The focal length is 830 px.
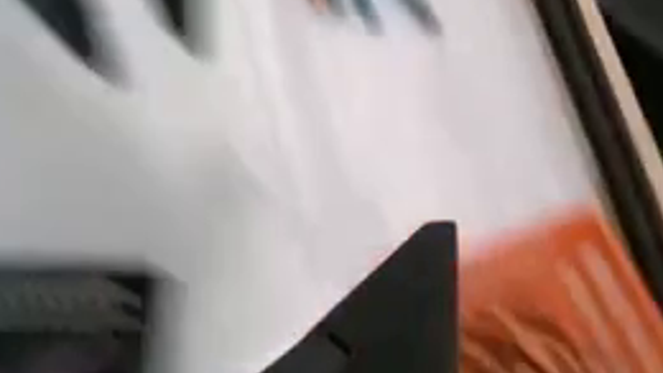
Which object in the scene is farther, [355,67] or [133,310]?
[355,67]

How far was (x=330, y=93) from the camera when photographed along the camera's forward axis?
0.481 metres

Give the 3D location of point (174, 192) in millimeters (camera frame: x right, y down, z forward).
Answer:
(-76, 2, 442)

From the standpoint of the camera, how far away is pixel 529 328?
411mm

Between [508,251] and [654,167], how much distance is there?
0.444ft

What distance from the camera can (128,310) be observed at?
1.258ft

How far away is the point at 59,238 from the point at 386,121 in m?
0.178

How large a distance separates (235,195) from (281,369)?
376mm

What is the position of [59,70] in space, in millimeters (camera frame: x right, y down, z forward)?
(-138, -62, 462)

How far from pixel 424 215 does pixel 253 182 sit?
93 mm

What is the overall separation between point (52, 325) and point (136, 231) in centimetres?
6.0

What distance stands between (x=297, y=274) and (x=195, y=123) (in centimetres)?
9.9

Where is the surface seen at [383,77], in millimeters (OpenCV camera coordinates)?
(32, -65, 490)

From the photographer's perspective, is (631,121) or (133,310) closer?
(133,310)

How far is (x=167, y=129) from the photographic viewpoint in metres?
0.457

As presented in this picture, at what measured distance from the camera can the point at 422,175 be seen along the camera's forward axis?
0.467m

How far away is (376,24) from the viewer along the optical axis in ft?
1.663

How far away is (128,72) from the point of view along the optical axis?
467 millimetres

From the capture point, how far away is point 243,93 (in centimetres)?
47.2

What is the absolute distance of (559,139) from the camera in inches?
19.40
